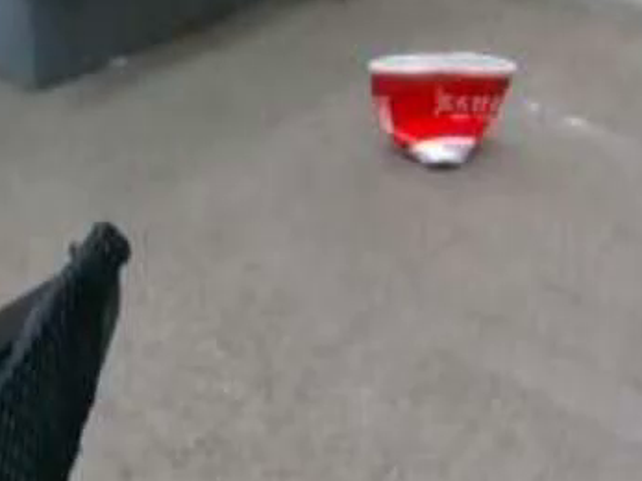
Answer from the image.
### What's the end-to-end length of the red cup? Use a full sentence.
Along its longest axis, the red cup measures 12.7 cm.

